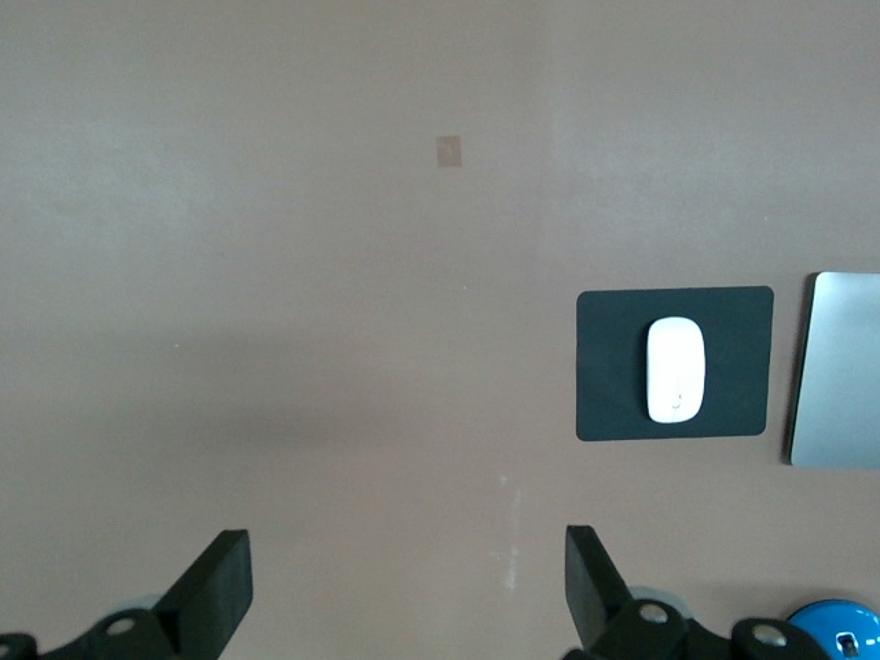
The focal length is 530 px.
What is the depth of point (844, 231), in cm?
54.0
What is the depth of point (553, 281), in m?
0.547
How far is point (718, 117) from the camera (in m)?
0.522
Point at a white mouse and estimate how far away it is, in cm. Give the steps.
Location: (677, 349)
Edges: (675, 316), (675, 421)
Apparent size = 421 - 316 = 105 px
True size ≈ 10.9 cm
Distance = focal length · true size / apparent size = 530 · 10.9 / 105 = 55.0 cm
